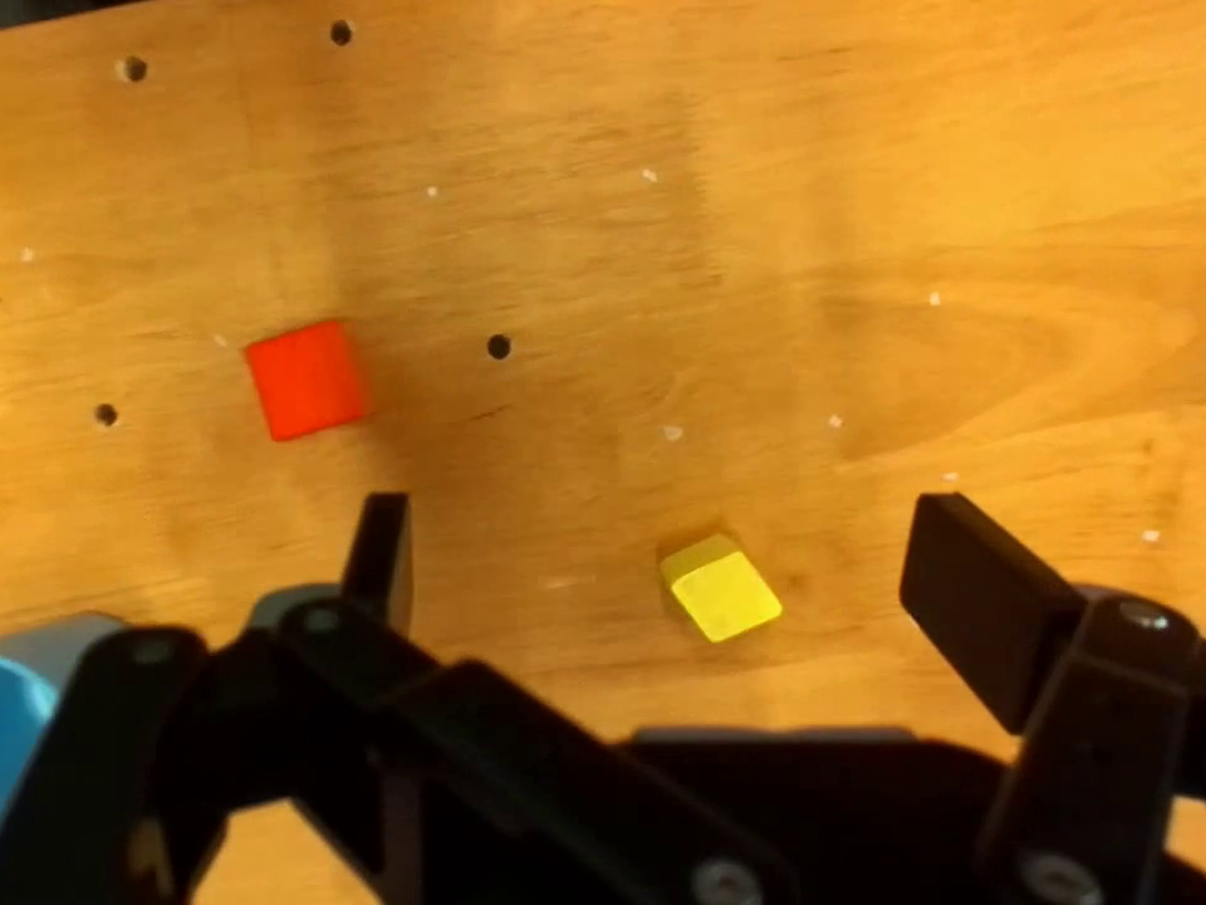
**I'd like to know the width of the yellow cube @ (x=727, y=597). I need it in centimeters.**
3.1 centimeters.

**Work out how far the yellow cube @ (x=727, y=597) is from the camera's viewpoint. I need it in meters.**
0.349 meters.

